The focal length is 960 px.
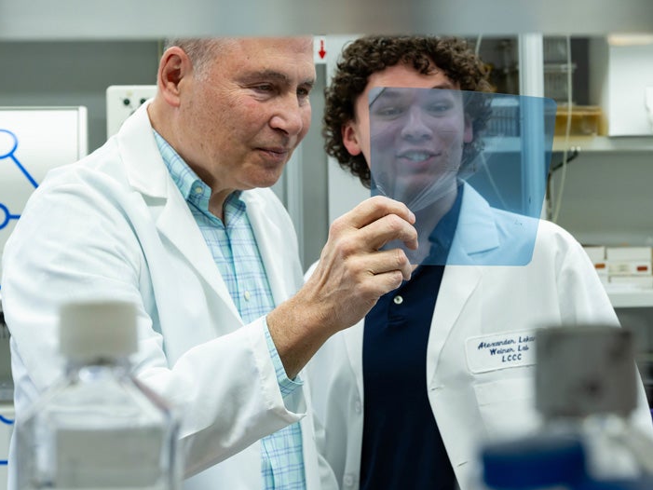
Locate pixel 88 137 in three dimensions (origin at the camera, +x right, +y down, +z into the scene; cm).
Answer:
(-86, -39, 350)

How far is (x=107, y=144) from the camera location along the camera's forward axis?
5.35 feet

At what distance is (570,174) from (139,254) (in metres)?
2.29

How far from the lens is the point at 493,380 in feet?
5.32

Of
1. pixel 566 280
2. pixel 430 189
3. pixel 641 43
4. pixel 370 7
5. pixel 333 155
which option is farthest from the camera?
pixel 641 43

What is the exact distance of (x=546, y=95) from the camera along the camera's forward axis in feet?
9.84

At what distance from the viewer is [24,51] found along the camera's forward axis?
3.46 m

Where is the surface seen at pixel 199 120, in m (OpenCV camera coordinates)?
(-0.20, -0.20, 1.55)

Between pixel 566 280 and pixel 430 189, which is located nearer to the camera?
pixel 430 189

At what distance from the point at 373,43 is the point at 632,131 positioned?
138 cm

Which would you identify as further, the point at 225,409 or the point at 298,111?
the point at 298,111

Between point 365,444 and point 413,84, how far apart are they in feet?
2.23

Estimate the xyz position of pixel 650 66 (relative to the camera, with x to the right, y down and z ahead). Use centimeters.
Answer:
(103, -57, 301)

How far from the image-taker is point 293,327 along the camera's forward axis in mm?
1202

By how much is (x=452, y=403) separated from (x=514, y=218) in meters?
0.37

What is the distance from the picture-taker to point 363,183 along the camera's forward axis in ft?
6.80

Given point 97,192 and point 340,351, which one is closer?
point 97,192

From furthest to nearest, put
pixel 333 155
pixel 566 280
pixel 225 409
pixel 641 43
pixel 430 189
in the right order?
1. pixel 641 43
2. pixel 333 155
3. pixel 566 280
4. pixel 430 189
5. pixel 225 409

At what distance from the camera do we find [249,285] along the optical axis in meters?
1.66

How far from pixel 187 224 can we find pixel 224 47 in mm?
288

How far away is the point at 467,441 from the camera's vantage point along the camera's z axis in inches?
62.5

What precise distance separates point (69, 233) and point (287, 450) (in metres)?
0.49

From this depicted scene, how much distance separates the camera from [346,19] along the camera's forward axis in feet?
2.68
